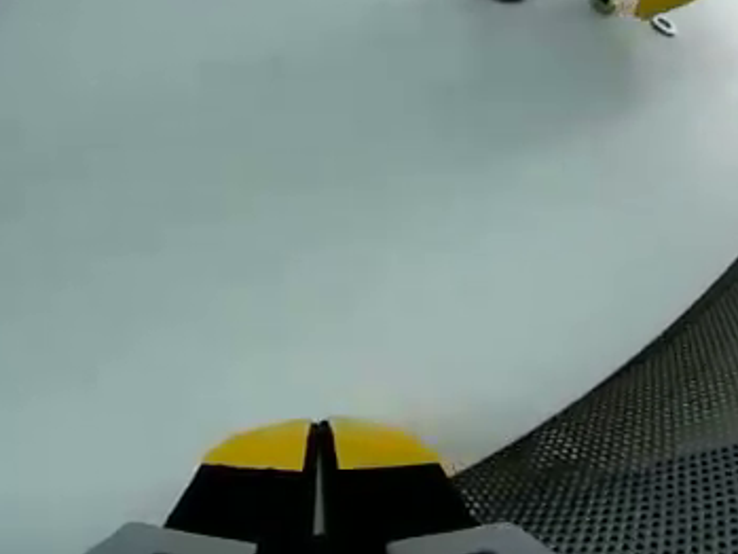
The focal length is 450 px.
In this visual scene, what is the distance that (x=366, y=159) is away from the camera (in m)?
0.167

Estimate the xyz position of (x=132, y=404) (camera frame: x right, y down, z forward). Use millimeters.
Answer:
(-78, 45, 131)

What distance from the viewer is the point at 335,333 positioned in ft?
0.469

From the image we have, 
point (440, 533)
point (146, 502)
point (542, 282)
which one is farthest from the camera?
point (542, 282)

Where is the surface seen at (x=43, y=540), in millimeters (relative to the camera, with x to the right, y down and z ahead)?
(-112, 102, 110)

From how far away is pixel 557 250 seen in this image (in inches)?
6.07

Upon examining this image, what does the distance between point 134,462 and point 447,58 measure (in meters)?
0.209

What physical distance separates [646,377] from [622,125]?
0.369 feet

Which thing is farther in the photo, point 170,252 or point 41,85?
point 41,85

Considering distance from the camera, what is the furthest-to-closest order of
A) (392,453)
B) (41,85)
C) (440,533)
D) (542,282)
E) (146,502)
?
(41,85) → (542,282) → (146,502) → (392,453) → (440,533)

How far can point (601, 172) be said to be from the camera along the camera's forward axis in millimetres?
167

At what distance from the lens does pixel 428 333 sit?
143 millimetres

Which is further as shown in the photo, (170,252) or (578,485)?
(170,252)

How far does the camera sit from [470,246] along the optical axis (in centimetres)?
15.4

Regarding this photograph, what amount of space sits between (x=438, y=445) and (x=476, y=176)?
0.319 ft

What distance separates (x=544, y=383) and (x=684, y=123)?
158 millimetres

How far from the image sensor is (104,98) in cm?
18.1

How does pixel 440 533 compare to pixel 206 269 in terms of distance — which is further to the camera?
pixel 206 269

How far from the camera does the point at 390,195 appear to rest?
16.1 centimetres

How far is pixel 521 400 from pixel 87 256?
166 millimetres

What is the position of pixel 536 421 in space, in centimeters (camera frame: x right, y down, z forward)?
(5.4, 4.7, 13.3)

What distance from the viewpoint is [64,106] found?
0.180 metres

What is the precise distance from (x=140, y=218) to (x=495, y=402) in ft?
0.474
